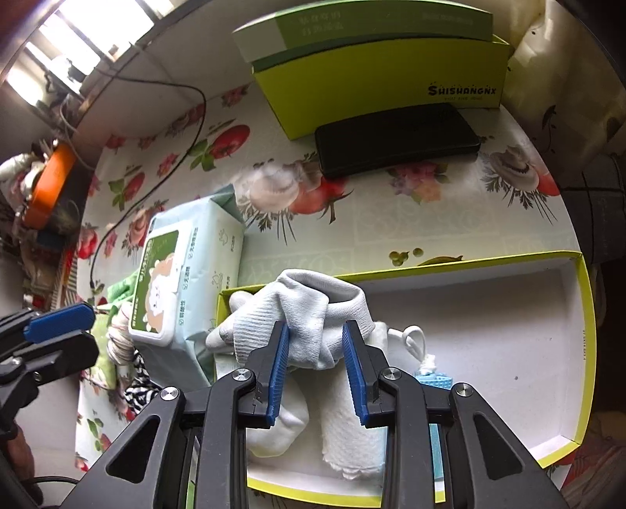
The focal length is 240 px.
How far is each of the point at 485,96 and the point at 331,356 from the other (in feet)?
1.029

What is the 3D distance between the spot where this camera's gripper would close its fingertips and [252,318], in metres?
0.035

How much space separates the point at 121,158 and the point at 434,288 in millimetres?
625

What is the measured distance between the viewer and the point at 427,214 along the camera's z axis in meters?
0.176

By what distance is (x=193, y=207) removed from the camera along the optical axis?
0.578 feet

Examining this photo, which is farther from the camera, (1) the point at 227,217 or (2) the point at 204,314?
(1) the point at 227,217

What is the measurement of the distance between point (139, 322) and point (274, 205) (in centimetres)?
16.2

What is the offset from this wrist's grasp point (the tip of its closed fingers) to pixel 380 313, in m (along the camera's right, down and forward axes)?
(0.046, -0.004, 0.032)

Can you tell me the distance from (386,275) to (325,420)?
99mm

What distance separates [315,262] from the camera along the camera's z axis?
0.193 metres

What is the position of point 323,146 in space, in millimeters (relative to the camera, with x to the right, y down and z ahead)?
(11, -119, 220)

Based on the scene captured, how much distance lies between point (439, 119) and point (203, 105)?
0.412 m

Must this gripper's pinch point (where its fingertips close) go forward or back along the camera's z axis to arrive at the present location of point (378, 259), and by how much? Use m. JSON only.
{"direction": "forward", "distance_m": 0.049}

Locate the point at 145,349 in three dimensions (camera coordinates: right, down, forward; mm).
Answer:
(-135, 67, 152)

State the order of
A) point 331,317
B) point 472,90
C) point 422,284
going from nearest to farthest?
point 331,317 → point 422,284 → point 472,90

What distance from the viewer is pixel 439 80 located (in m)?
0.166

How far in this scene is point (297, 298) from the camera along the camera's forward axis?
125 mm

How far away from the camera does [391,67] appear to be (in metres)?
0.161

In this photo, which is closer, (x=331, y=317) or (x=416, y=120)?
(x=331, y=317)

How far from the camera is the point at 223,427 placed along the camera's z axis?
0.053 m

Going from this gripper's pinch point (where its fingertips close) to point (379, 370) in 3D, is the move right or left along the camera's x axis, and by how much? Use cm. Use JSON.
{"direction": "right", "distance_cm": 2.4}

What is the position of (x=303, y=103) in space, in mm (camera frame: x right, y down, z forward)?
(-9, -164, 204)

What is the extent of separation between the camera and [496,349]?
12.5 centimetres

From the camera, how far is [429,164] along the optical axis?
0.618 feet

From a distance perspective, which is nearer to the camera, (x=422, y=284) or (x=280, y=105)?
(x=422, y=284)

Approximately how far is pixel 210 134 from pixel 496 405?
0.476 meters

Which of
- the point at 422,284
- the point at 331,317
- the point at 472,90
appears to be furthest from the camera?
the point at 472,90
